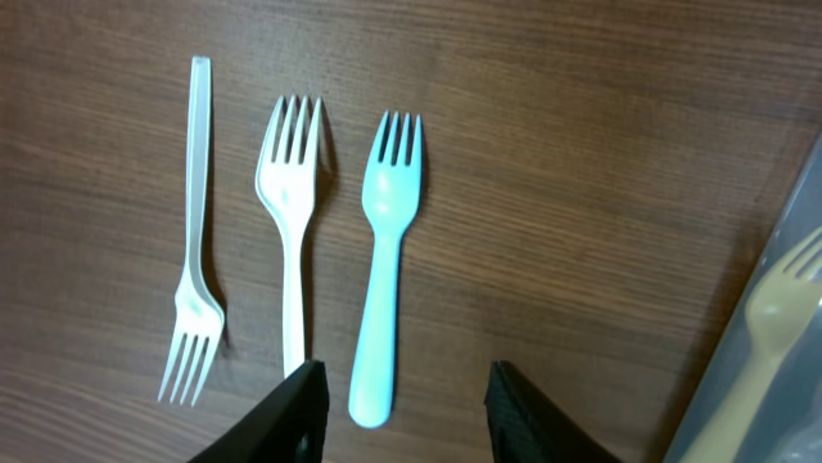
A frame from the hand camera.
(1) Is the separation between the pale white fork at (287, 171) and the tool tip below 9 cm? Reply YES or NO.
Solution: NO
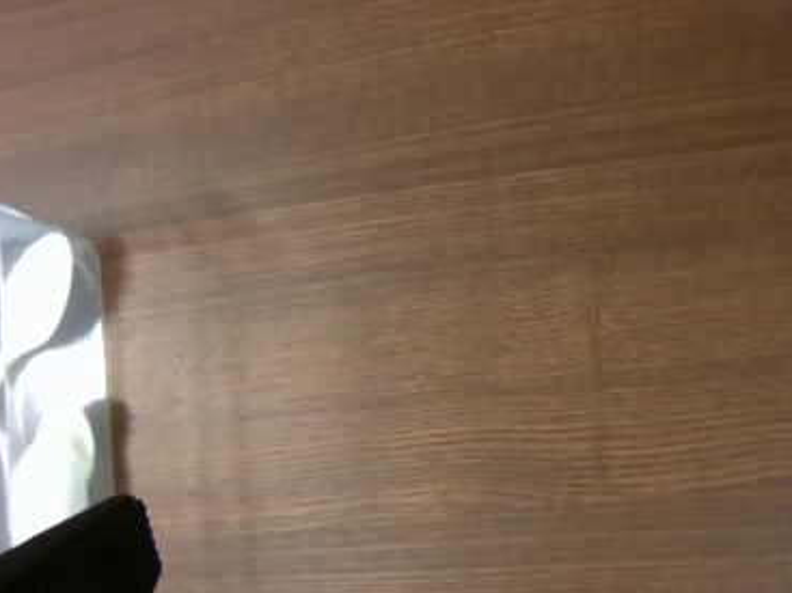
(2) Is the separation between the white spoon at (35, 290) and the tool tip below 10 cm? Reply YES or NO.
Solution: NO
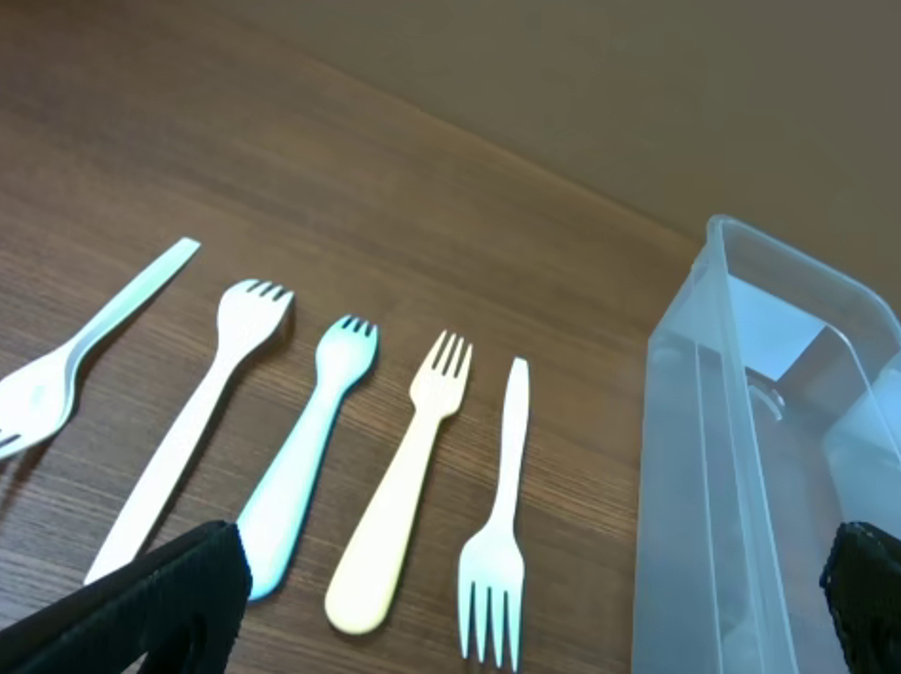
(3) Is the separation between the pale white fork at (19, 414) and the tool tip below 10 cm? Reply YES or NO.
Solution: NO
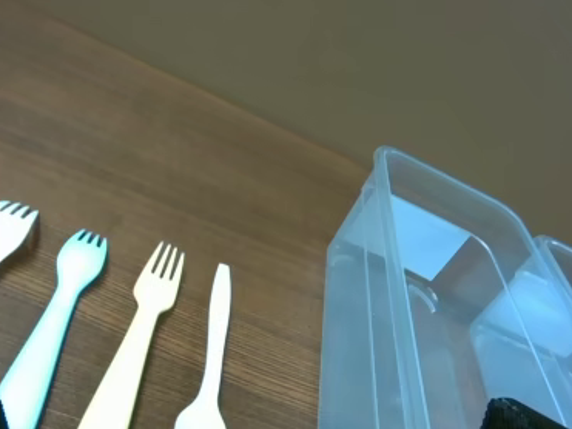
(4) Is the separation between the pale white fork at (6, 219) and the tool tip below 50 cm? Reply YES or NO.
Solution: YES
